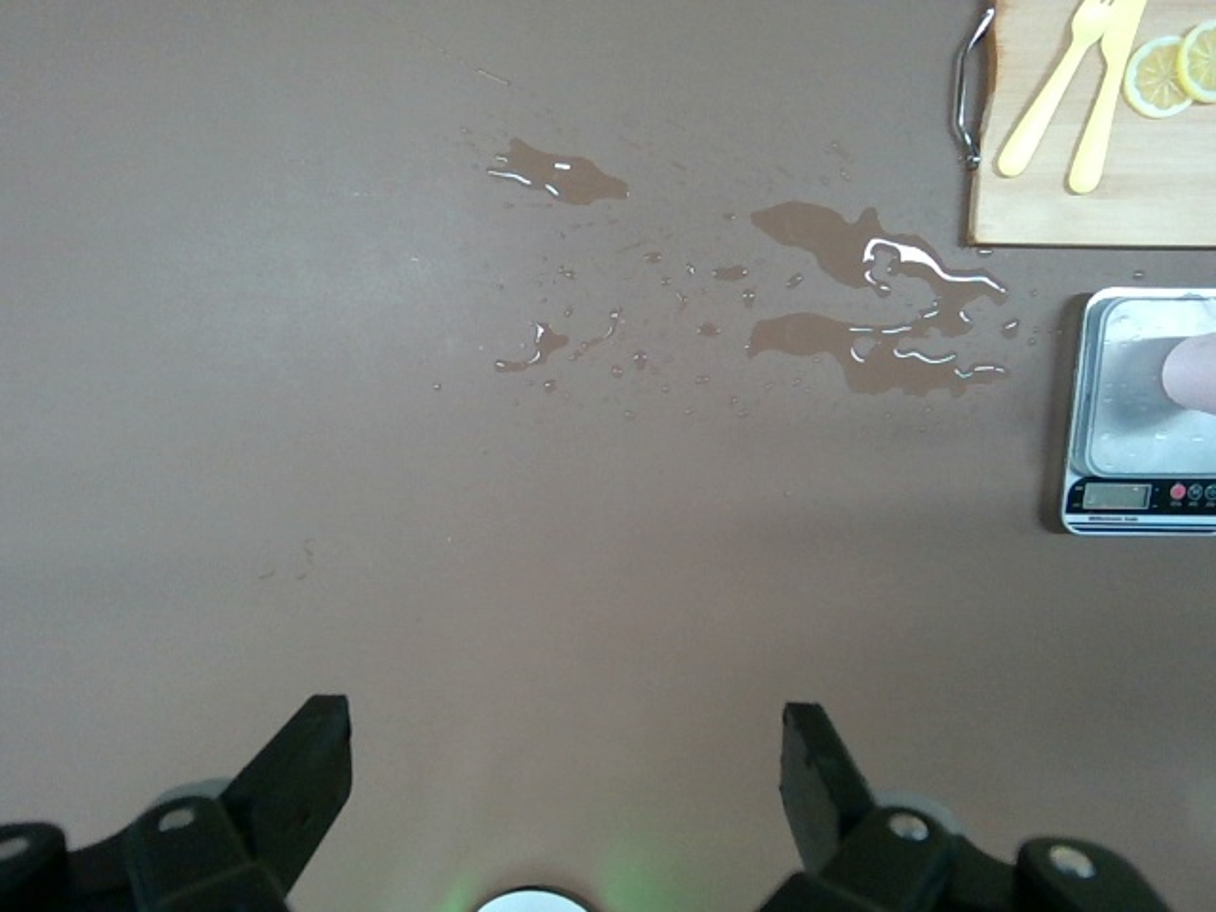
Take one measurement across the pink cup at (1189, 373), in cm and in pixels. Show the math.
Real span ≈ 5.3 cm
Opposite edges: (1189, 339), (1189, 407)
Span in pixels = 407 - 339 = 68 px
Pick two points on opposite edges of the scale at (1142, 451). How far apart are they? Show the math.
Real span ≈ 20.3 cm
Opposite edges: (1139, 289), (1139, 534)
Span in pixels = 534 - 289 = 245 px
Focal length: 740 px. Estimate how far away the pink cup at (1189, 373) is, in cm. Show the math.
Distance = focal length × real span / span in pixels = 740 × 5.3 / 68 = 57.7 cm
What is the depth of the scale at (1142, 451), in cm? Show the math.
Distance = focal length × real span / span in pixels = 740 × 20.3 / 245 = 61.3 cm
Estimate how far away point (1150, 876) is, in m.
0.694
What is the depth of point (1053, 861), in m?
0.095
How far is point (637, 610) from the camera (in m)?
0.657
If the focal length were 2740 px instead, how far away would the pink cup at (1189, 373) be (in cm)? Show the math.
Distance = focal length × real span / span in pixels = 2740 × 5.3 / 68 = 213.6 cm
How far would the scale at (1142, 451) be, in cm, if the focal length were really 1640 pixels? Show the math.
Distance = focal length × real span / span in pixels = 1640 × 20.3 / 245 = 135.9 cm
